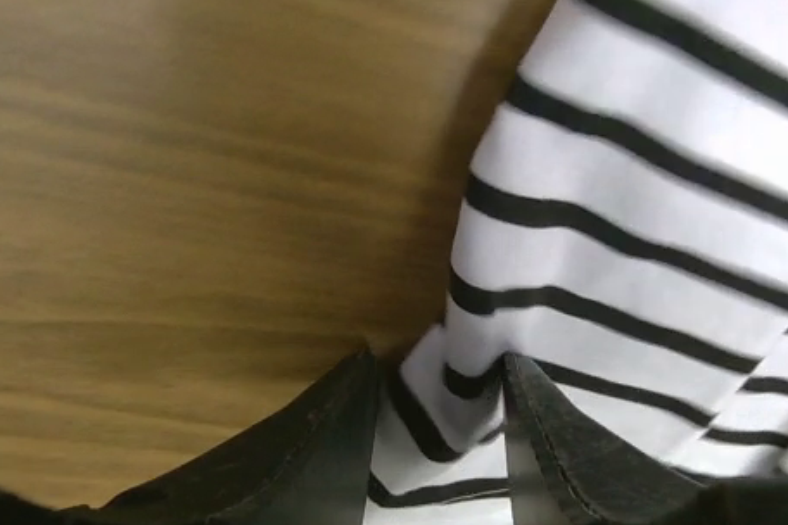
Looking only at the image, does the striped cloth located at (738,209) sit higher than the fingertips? Yes.
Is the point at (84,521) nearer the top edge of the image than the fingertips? No.
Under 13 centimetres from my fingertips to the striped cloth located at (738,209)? Yes.
